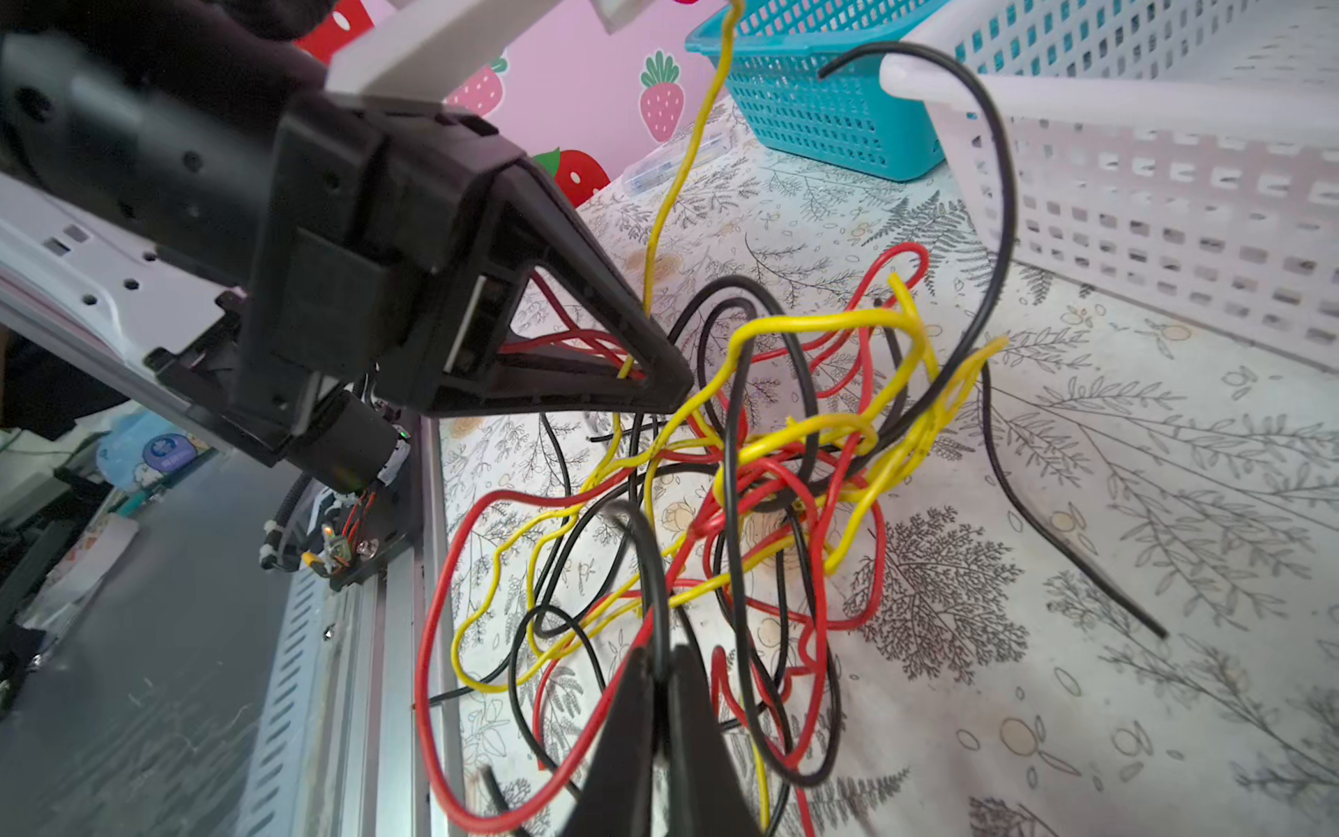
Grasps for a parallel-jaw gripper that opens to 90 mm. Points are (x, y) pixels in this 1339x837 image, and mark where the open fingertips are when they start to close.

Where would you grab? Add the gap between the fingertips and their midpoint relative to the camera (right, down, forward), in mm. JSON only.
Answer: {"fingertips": [[656, 523], [695, 416]], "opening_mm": 39, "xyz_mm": [5, 18, 155]}

